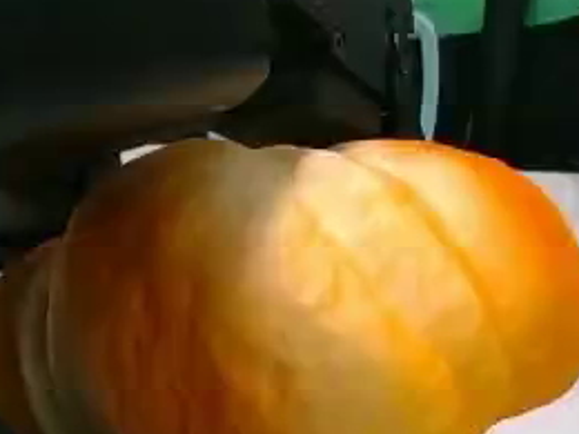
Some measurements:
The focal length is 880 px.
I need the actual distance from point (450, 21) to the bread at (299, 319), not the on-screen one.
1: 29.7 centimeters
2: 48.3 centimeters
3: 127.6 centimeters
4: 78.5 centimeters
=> 2
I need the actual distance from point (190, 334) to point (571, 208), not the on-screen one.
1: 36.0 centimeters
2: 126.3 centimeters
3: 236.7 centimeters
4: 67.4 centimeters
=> 1
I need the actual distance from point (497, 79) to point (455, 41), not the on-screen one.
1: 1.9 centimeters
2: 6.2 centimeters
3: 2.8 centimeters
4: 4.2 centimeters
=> 4
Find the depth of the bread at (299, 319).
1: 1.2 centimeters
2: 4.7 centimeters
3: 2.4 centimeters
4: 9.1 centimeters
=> 4
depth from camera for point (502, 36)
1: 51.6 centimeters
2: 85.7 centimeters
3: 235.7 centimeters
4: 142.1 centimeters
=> 1
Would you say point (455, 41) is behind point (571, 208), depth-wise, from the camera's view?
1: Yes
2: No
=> 1
